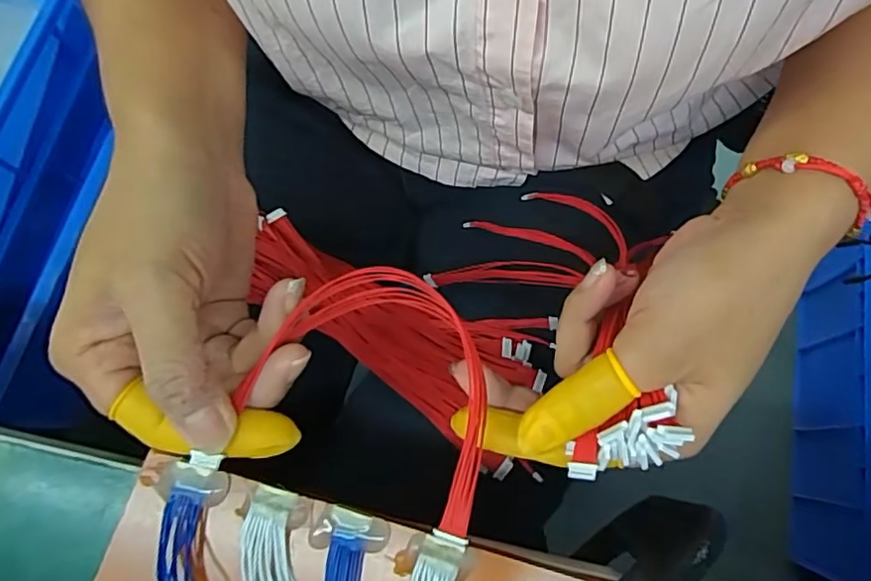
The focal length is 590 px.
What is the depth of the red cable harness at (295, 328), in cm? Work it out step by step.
Endpoints: (237, 387), (467, 536)
Physical size ≈ 11.1 cm
Apparent size = √((467 − 237)² + (536 − 387)²) = 274 px
Distance = focal length × physical size ÷ apparent size = 590 × 11.1 ÷ 274 = 23.9 cm
